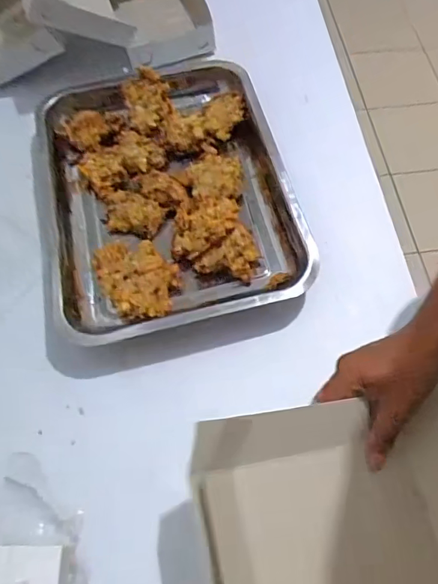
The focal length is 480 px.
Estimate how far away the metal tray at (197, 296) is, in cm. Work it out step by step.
Edge pixels: (44, 292), (308, 227)
Actual span: about 30.5 cm
Span in the image = sqrt((308 - 44)^2 + (292 - 227)^2) = 272 px
Distance from the camera = focal length * actual span / span in the image = 480 * 30.5 / 272 = 53.8 cm
